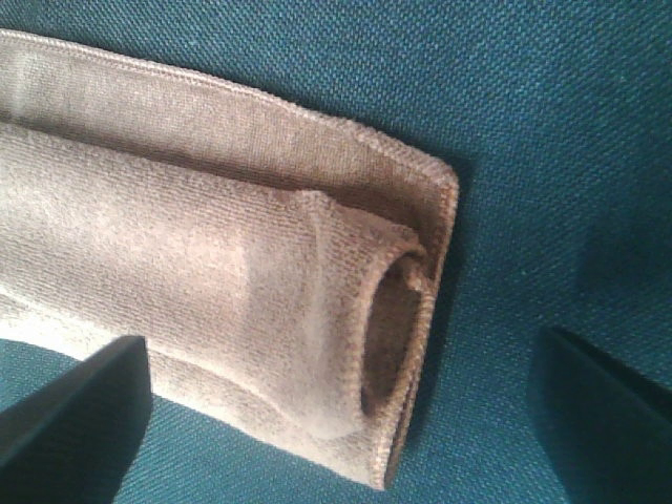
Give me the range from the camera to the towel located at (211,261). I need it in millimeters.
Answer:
approx. 142 millimeters
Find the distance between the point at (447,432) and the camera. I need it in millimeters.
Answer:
approx. 156 millimeters
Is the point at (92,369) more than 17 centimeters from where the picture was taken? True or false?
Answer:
false
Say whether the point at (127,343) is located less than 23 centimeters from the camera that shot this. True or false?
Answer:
true
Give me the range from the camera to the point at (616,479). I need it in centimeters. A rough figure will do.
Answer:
approx. 9 centimeters
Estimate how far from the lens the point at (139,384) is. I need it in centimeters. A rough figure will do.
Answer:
approx. 11 centimeters
